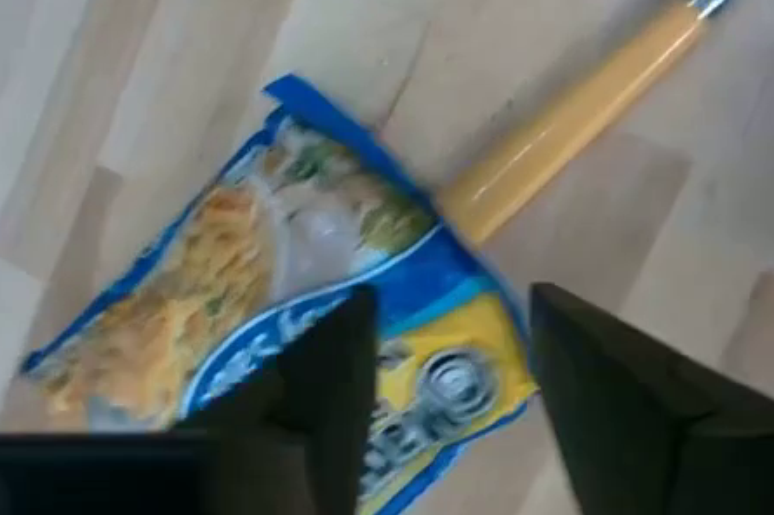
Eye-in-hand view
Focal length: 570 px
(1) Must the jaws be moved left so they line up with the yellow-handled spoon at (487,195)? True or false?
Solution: False.
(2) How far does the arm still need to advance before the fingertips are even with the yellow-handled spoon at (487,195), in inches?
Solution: Roughly 2.5 in.
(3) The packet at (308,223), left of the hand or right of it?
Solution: Left.
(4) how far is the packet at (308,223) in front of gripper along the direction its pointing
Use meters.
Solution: Roughly 0.047 m.
